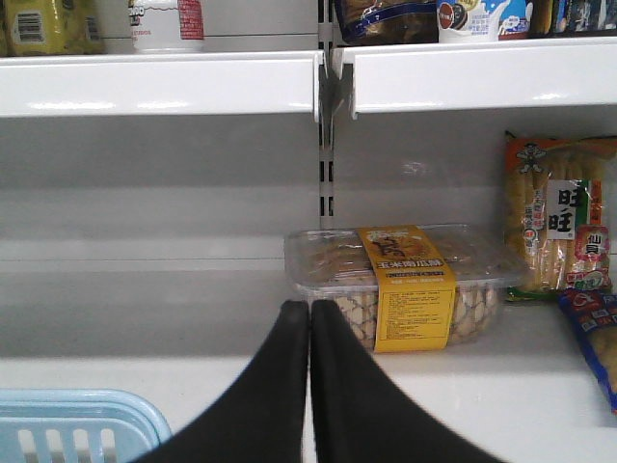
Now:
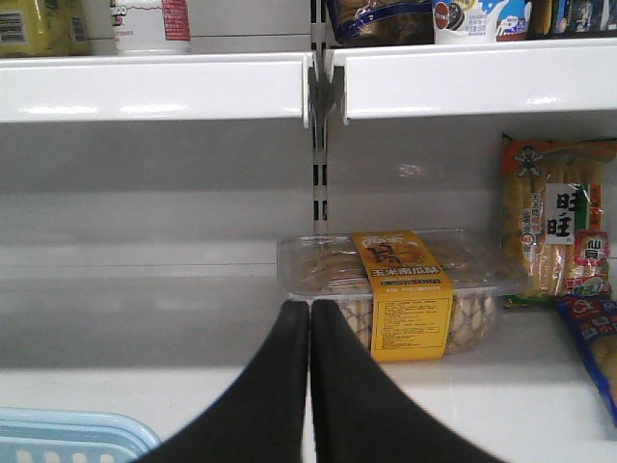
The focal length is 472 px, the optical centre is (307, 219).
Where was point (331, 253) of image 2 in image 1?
[337, 246]
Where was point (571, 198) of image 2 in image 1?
[572, 194]
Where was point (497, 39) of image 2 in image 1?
[499, 38]
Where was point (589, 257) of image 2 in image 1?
[590, 251]
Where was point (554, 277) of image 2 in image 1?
[556, 271]
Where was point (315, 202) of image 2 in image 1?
[321, 198]
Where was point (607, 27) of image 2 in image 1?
[604, 26]
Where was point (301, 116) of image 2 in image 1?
[311, 111]
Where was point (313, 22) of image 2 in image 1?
[321, 22]
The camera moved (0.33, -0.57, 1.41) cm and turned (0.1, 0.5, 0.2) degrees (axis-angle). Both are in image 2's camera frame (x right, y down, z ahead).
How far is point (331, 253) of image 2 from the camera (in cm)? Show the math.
Same point in image 1: (337, 246)
Lens distortion: small
Corrected for the turn = (337, 246) rotated by (-0.1, -0.5, -0.2) degrees = (333, 247)
Shift in y = 247 - 253 = -6 px, too small to triangulate
Estimated depth ≈ 52.0 cm
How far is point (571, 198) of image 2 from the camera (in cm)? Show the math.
Same point in image 1: (572, 194)
Lens distortion: small
Corrected for the turn = (572, 194) rotated by (-0.1, -0.5, -0.2) degrees = (566, 194)
Shift in x = 566 - 571 = -5 px, too small to triangulate
Estimated depth ≈ 54.8 cm
